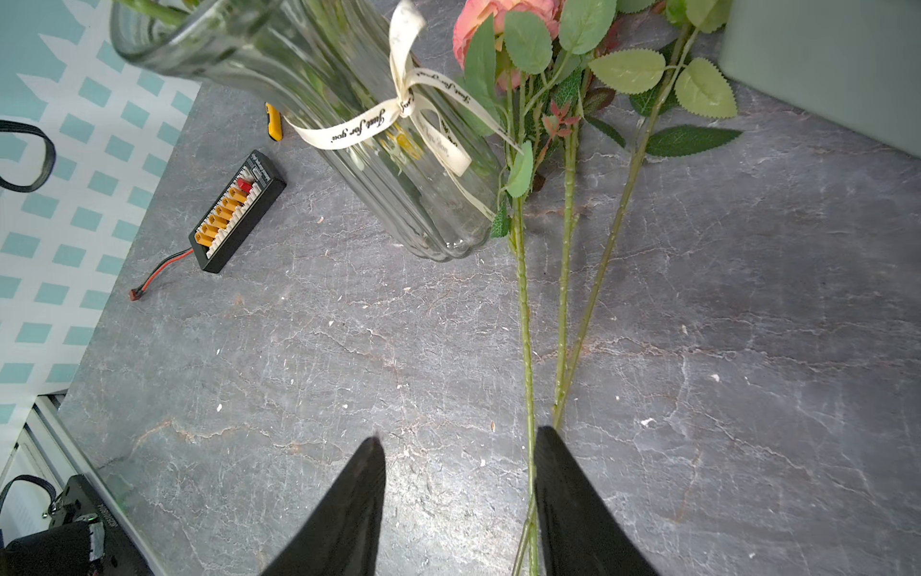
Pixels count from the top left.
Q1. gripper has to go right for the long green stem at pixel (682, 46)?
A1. Yes.

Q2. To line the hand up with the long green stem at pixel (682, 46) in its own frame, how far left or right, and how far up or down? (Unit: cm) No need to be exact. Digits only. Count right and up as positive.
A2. 17, 12

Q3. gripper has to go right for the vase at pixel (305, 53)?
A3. No.

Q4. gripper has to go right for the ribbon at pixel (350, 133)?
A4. No.

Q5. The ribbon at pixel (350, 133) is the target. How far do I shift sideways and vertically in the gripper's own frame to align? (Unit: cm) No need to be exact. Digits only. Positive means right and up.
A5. -5, 8

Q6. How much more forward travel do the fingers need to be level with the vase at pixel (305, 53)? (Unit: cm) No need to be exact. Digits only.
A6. 8

